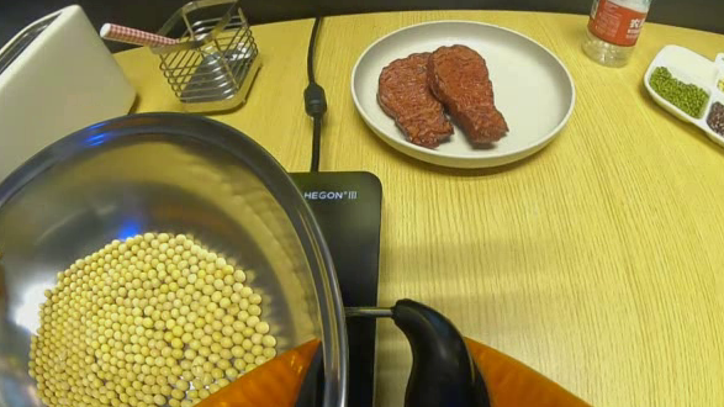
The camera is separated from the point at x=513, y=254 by 26.9 centimetres.
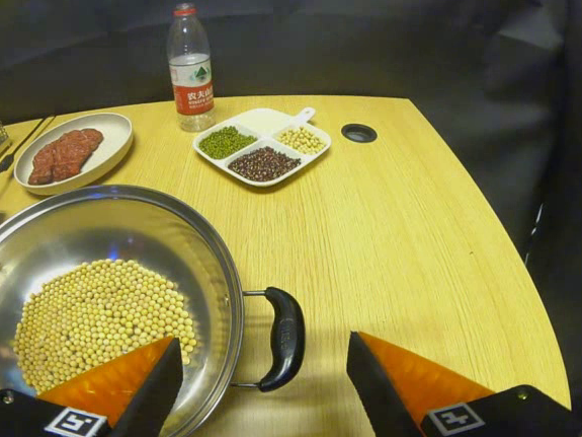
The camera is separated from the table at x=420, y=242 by 32.1 centimetres.
